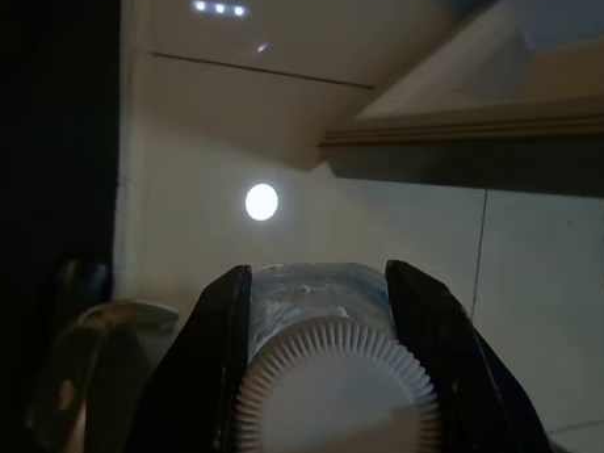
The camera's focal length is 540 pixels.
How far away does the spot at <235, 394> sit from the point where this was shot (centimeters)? 7
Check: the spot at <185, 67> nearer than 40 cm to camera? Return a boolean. false
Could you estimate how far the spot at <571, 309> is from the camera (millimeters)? 924
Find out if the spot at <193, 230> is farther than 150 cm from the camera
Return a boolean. false
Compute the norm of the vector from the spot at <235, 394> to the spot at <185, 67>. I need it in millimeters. 611
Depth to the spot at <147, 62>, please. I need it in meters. 0.61
